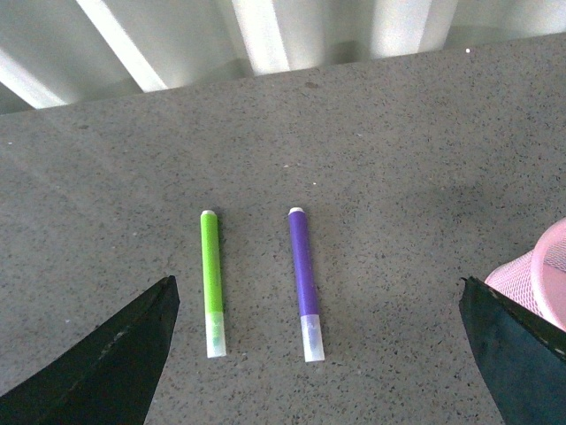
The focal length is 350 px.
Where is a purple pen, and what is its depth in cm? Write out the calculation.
Pixel: (313, 347)
Opposite edges: (295, 207), (315, 360)
Size in pixels = √((315 - 295)² + (360 - 207)²) = 154 px
True size ≈ 13.1 cm
Depth = focal length × true size / size in pixels = 350 × 13.1 / 154 = 29.8 cm
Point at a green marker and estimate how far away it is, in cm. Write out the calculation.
Pixel: (209, 221)
Opposite edges: (207, 210), (216, 356)
Size in pixels = √((216 - 207)² + (356 - 210)²) = 146 px
True size ≈ 13.1 cm
Depth = focal length × true size / size in pixels = 350 × 13.1 / 146 = 31.4 cm
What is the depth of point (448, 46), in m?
0.407
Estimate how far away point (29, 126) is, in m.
0.450
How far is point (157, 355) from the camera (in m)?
0.088
